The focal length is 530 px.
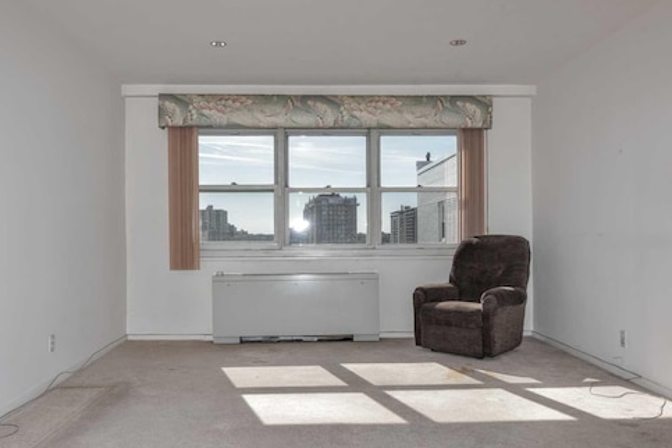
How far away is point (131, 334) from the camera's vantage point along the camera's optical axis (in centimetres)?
543

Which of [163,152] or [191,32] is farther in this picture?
[163,152]

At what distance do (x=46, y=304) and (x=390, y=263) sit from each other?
10.7ft

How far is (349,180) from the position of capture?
5.77m

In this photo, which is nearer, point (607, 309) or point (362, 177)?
point (607, 309)

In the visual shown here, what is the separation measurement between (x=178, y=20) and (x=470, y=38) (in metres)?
2.18

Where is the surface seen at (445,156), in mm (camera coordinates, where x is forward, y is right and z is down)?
(5800, 1190, -728)

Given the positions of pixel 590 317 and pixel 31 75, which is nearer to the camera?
pixel 31 75

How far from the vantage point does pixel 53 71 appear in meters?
3.85

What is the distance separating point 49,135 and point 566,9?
12.1 ft

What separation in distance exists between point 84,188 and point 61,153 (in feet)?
1.50

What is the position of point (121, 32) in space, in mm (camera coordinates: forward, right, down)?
(3934, -1585, -1412)

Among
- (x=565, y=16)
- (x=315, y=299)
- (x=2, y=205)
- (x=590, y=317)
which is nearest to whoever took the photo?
(x=2, y=205)

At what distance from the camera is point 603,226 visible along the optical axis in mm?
4257

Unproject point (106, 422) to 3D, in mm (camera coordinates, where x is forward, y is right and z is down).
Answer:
(3004, -1322, 1142)

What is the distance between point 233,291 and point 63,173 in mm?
1959

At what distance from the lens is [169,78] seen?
16.9 feet

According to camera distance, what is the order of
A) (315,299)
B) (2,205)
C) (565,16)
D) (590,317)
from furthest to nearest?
(315,299)
(590,317)
(565,16)
(2,205)

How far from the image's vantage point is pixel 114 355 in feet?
15.5

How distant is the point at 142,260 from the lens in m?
5.46

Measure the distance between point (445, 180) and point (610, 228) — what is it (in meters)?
1.94

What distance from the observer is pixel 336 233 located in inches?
226

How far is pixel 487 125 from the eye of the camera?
556 cm
